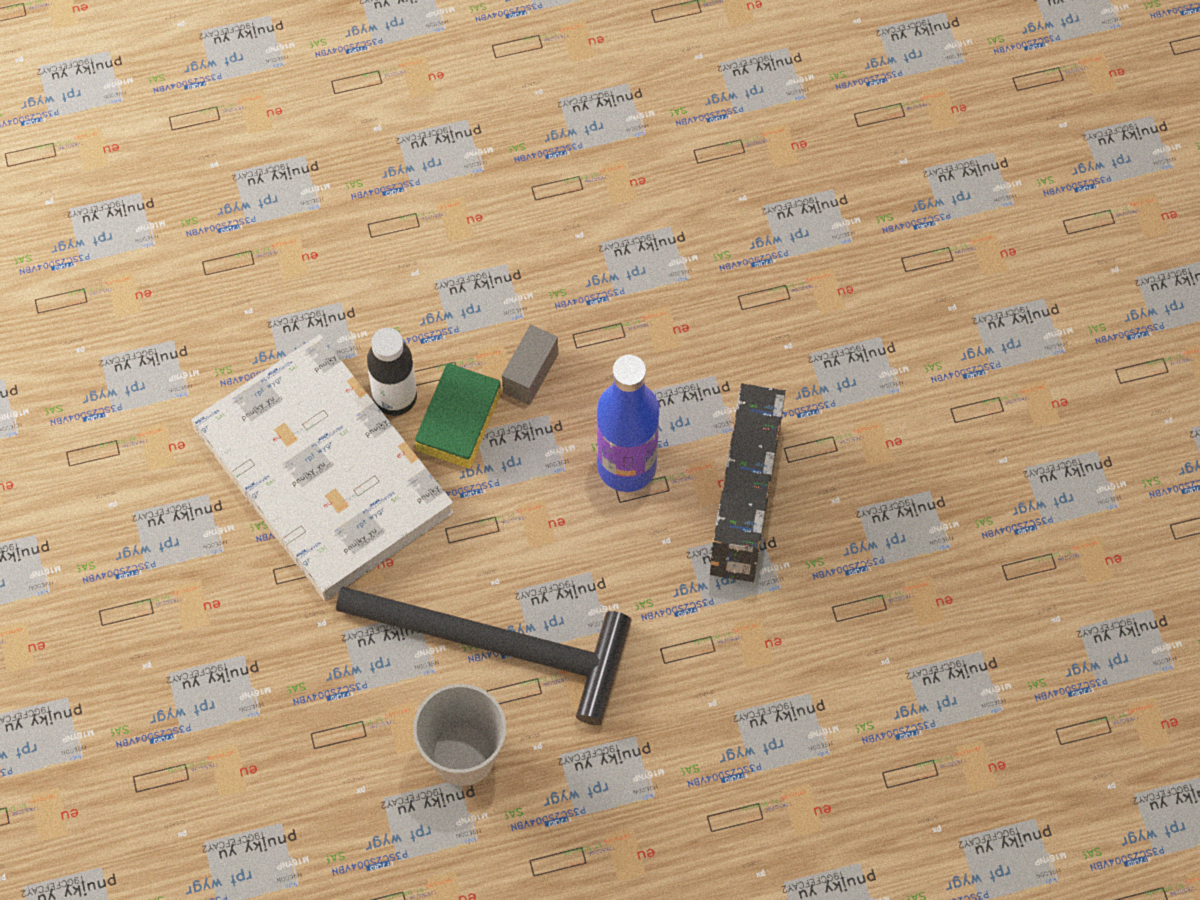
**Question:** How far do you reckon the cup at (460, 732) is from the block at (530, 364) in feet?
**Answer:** 1.2 ft

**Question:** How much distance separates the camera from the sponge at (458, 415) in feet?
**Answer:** 10.2 ft

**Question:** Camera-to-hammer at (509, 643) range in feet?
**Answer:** 9.9 ft

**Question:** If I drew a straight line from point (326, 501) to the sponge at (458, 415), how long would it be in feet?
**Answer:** 0.5 ft

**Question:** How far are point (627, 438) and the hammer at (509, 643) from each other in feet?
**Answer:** 0.8 ft

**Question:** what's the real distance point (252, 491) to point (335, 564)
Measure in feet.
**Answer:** 0.4 ft

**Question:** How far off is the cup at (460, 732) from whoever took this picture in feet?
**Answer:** 9.8 ft

